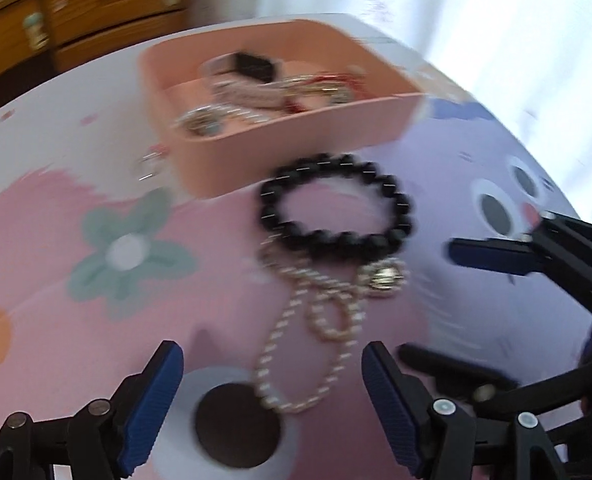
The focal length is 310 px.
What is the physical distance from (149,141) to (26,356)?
158mm

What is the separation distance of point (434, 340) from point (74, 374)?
194 millimetres

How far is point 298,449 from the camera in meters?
0.120

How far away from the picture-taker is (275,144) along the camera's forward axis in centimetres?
16.7

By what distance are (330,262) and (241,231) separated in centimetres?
5.2

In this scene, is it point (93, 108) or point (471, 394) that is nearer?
point (471, 394)

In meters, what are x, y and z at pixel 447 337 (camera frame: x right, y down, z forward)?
(0.092, 0.056, 0.164)

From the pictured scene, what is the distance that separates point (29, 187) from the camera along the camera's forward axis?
154 mm

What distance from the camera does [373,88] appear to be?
0.785 feet

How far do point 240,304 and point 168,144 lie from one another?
10.5 cm

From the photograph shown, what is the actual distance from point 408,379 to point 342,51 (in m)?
0.267

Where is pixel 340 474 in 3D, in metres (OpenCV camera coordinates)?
(0.024, 0.111, 0.116)

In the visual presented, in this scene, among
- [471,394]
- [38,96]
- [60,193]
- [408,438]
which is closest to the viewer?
[408,438]

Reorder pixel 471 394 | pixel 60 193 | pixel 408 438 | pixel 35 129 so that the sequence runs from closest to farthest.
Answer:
pixel 408 438
pixel 471 394
pixel 60 193
pixel 35 129

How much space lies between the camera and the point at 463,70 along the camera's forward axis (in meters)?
0.340

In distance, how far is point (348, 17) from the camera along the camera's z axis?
40.0 cm

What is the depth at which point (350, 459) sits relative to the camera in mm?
121

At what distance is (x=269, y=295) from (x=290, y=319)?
16mm

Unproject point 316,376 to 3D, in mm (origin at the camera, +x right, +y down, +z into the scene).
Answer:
(11, 65, 139)

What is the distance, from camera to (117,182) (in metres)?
0.170

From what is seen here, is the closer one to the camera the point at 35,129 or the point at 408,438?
the point at 408,438

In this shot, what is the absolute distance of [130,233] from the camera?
6.14 inches
